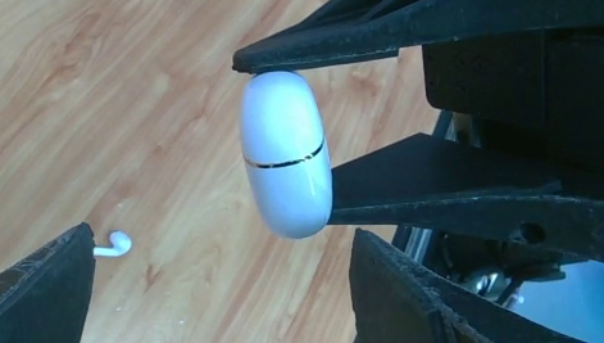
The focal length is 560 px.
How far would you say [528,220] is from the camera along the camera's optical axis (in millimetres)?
173

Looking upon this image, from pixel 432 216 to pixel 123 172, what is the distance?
32.9 centimetres

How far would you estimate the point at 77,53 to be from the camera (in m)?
0.453

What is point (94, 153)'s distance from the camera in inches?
17.18

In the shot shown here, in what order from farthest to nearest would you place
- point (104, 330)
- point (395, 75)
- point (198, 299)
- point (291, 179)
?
point (395, 75) > point (198, 299) > point (104, 330) > point (291, 179)

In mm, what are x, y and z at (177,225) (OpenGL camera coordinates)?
(-107, -46, -464)

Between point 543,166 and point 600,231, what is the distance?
3.0cm

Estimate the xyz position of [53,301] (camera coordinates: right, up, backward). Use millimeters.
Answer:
(-49, -26, -104)

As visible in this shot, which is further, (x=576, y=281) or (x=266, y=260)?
(x=576, y=281)

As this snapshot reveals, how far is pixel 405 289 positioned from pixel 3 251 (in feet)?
1.151

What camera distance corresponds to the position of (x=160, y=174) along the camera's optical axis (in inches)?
18.44

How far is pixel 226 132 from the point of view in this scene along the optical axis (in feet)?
1.727

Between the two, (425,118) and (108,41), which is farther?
(425,118)

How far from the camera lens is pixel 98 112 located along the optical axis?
1.474 ft

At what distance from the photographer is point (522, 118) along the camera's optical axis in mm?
193

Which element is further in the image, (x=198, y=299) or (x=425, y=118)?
(x=425, y=118)

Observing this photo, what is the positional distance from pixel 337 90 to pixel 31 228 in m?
0.374

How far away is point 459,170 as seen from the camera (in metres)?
0.193

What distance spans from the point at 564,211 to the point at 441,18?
0.065 m

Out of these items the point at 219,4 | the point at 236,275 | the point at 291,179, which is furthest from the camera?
the point at 219,4

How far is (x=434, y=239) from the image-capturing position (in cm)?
64.9

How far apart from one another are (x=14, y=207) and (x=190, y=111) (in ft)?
0.602

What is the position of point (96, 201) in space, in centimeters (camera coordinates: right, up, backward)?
(-16.4, -2.4, -42.5)
